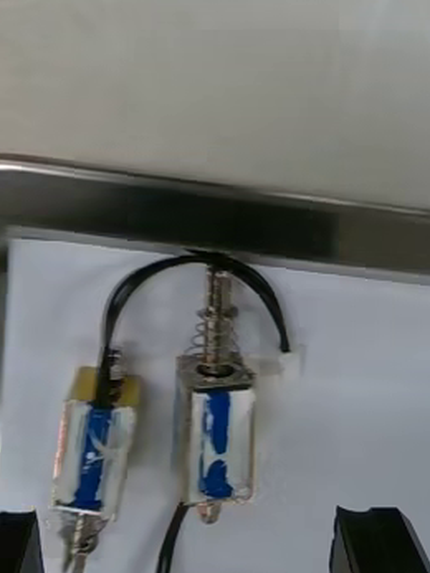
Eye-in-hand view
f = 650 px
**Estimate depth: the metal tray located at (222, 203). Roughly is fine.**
11 centimeters.

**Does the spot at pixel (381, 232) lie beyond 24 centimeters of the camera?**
No.

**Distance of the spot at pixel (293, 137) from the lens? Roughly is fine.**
14 centimeters.

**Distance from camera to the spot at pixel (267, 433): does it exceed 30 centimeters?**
No.

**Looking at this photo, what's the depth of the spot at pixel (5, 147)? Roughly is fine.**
13 centimeters.

